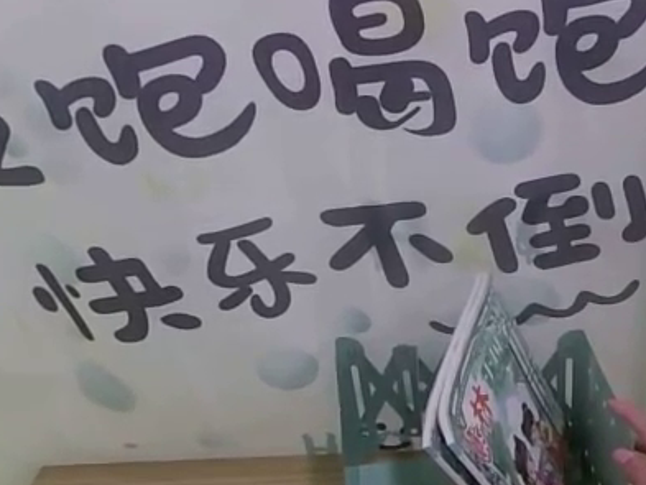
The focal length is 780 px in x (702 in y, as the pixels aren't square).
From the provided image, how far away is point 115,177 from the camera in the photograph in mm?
666

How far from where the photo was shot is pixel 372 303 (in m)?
0.744

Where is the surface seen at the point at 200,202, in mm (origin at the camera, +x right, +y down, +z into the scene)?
(-98, -35, 685)

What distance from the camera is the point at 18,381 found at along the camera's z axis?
32.30 inches

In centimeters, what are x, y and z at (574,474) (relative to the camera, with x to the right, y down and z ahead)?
(25.0, 25.8, 74.8)

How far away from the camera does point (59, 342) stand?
0.812 meters

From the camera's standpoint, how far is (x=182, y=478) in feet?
2.904

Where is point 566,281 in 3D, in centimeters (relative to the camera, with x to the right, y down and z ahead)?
(22.1, 3.9, 69.0)

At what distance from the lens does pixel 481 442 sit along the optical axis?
572mm

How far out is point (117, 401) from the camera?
856 millimetres

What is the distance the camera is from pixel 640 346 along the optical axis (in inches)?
29.15

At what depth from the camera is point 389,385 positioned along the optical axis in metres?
0.789
